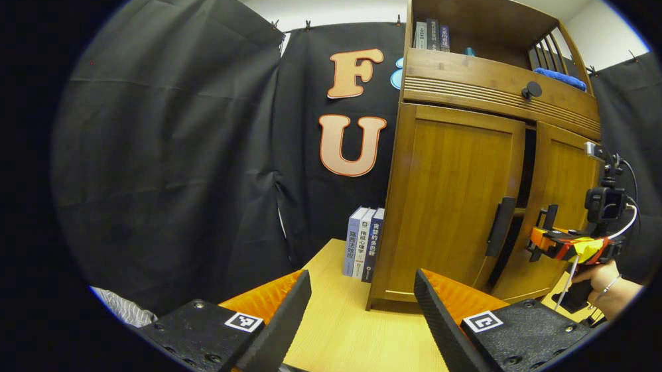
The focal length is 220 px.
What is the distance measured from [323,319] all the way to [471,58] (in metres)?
0.818

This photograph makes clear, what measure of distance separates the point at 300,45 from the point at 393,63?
1.957 ft

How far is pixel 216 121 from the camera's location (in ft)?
2.503

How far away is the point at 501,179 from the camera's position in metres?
0.332

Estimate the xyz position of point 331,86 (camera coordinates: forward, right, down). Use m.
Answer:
(0.981, -0.011, -0.575)

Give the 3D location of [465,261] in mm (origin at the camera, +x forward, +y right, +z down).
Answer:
(388, 299, 208)

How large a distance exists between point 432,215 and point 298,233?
94.5 cm

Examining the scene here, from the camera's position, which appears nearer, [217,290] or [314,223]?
[217,290]

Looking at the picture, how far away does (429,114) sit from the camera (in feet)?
1.189

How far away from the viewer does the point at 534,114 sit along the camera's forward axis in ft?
0.889

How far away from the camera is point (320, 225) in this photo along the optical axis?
1.177 meters

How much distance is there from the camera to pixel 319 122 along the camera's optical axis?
1041 millimetres

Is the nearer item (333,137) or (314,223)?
(333,137)

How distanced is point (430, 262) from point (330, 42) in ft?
4.163

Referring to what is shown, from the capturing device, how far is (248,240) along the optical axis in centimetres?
100.2

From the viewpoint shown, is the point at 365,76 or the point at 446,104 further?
the point at 365,76

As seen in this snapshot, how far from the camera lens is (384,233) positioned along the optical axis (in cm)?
43.8

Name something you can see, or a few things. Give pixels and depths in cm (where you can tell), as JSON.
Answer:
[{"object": "blue cloth", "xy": [560, 77]}, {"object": "dark vertical handle", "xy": [501, 225], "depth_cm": 31.5}, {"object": "light wooden table", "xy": [345, 331]}, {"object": "round knob", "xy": [530, 90], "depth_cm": 23.7}]
